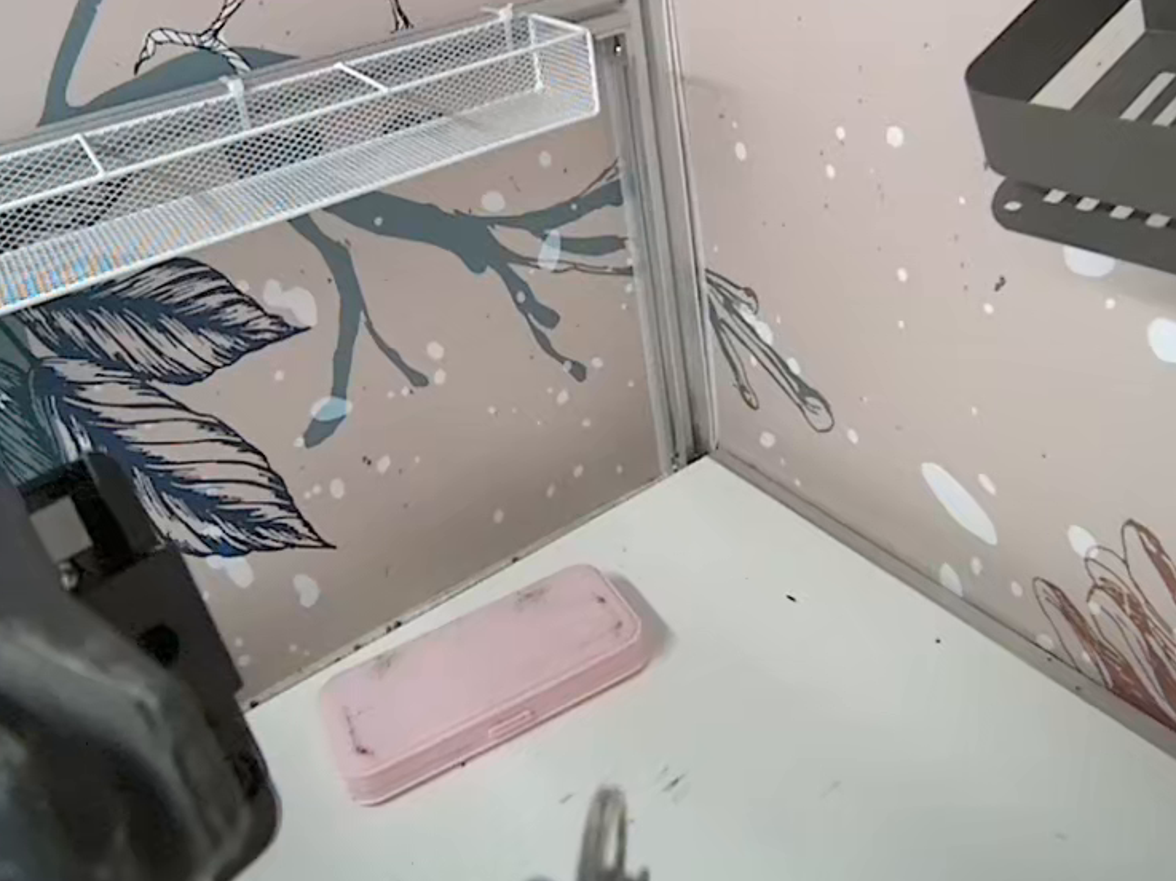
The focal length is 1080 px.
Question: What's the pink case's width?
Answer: roughly 3.4 inches

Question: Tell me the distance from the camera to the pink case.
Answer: roughly 26.6 inches

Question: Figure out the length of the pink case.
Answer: roughly 8.4 inches

